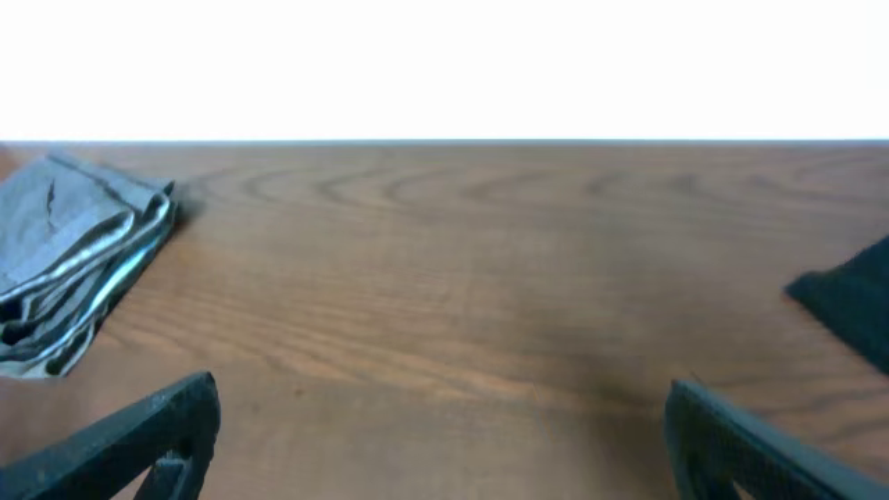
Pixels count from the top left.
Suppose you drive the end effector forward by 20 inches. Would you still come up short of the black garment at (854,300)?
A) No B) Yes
A
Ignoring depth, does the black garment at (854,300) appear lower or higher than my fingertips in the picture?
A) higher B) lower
A
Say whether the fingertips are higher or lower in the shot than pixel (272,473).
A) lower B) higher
B
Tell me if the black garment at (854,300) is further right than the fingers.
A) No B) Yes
B
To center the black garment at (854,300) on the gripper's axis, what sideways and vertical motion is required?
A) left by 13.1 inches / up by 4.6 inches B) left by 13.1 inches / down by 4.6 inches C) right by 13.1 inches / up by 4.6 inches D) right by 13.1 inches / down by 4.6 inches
D
